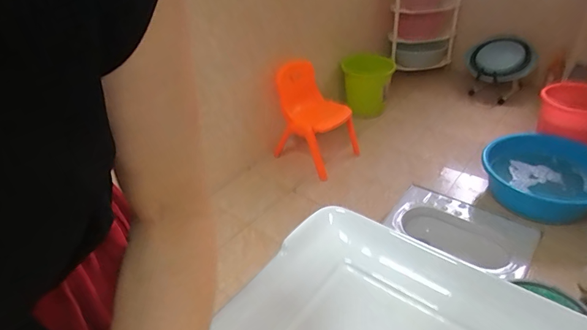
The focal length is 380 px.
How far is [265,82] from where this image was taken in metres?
1.922

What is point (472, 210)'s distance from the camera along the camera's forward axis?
169.0cm

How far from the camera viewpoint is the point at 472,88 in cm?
242.5

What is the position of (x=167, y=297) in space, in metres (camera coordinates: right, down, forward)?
(-0.090, 0.095, 0.276)

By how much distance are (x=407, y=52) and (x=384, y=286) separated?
227.8 cm

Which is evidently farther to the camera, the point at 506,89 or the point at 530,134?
the point at 506,89

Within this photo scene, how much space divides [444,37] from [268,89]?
1145 mm

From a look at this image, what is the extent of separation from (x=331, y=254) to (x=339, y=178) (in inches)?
54.45

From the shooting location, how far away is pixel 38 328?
0.381 metres

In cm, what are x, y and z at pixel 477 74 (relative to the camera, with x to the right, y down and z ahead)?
(116.6, -57.4, 244.3)

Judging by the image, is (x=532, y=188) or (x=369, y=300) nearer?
(x=369, y=300)

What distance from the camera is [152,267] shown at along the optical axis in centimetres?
28.8

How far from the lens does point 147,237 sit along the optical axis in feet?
0.982

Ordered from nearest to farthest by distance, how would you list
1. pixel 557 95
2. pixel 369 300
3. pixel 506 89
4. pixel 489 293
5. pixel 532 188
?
pixel 489 293 < pixel 369 300 < pixel 532 188 < pixel 557 95 < pixel 506 89

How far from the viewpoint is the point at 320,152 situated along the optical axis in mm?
1879

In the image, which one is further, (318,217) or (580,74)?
(580,74)

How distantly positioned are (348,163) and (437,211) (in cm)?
47.6

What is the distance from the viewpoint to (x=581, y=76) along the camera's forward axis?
187.0cm

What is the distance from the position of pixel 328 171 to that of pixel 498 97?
1.171 meters

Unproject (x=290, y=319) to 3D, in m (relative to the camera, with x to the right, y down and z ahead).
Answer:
(-0.003, 0.174, 0.433)

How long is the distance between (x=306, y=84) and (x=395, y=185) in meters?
0.668

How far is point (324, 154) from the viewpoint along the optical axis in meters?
1.882

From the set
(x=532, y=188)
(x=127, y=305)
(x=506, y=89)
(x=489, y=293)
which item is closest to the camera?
(x=127, y=305)
